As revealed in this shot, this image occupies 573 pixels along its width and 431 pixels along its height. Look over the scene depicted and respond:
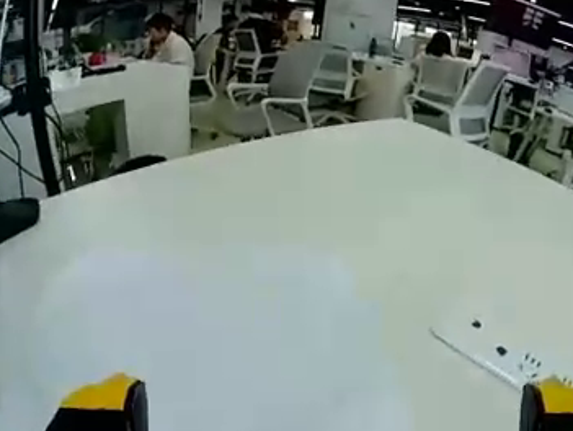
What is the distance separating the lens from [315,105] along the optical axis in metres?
3.197

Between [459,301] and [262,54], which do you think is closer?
[459,301]

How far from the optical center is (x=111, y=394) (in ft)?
0.279

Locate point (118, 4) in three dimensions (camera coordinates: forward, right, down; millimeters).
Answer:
(3943, -2597, -3112)

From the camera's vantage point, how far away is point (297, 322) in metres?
0.253

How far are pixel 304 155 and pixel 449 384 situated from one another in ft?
1.400

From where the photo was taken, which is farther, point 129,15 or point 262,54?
point 129,15

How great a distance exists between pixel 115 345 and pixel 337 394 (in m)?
0.164

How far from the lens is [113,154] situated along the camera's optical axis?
199.1 cm

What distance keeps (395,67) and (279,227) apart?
3.083 meters

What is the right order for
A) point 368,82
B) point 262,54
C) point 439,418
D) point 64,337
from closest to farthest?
point 439,418 < point 64,337 < point 368,82 < point 262,54

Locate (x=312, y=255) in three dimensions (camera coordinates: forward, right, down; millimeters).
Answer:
(328, 25, 38)

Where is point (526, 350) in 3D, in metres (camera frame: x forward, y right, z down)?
(0.218, 0.196, 0.112)

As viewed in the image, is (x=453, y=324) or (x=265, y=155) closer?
(x=453, y=324)

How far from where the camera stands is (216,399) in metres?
0.192

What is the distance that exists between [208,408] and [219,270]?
13.7cm

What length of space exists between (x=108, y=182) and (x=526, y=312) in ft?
1.780

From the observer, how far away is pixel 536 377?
193mm

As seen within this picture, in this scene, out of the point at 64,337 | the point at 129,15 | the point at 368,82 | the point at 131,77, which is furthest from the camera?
the point at 129,15

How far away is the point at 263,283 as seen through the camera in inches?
11.43

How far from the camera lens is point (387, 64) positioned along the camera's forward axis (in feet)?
9.884

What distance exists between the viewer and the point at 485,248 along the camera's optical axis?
348mm

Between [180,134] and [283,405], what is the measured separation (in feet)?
6.458
